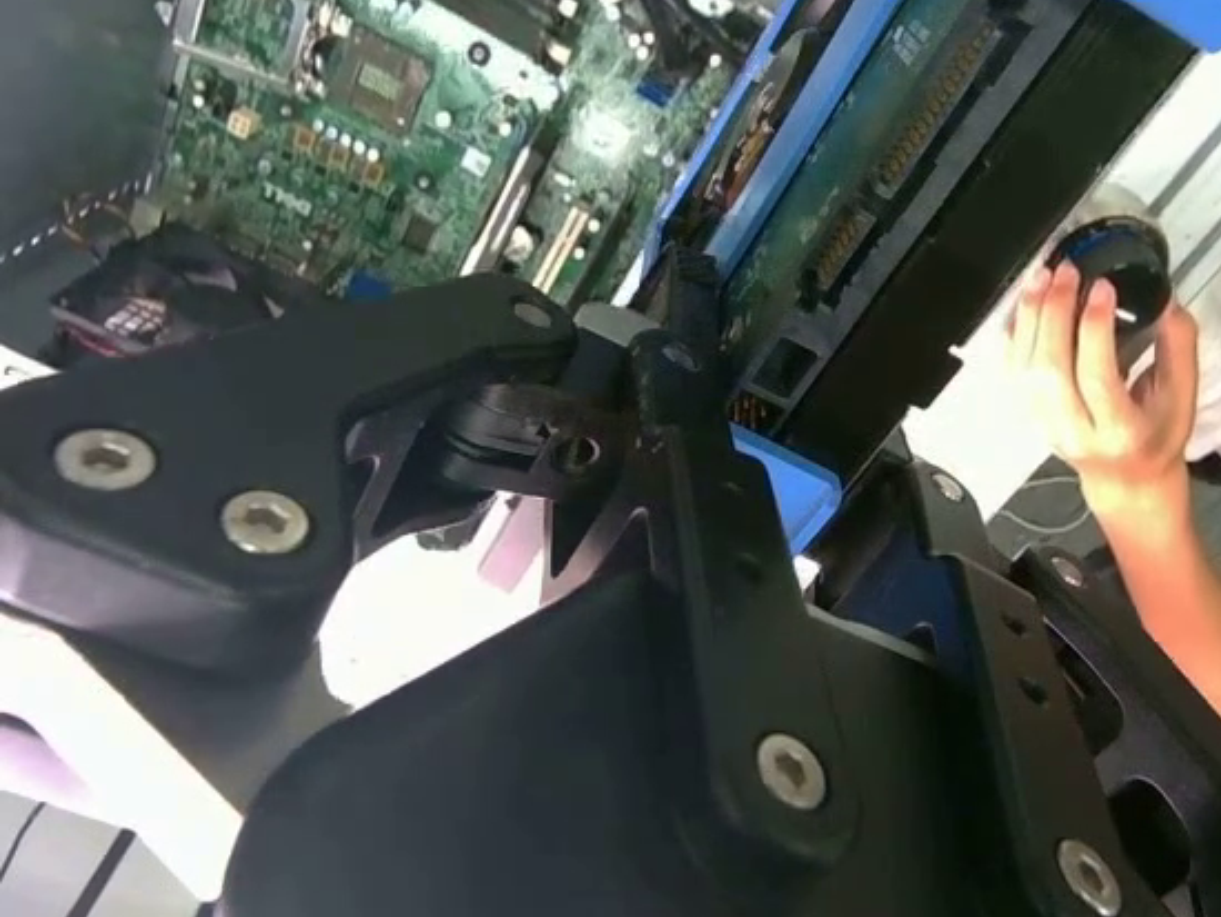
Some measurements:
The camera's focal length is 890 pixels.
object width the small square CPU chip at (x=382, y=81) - 4.1 centimeters
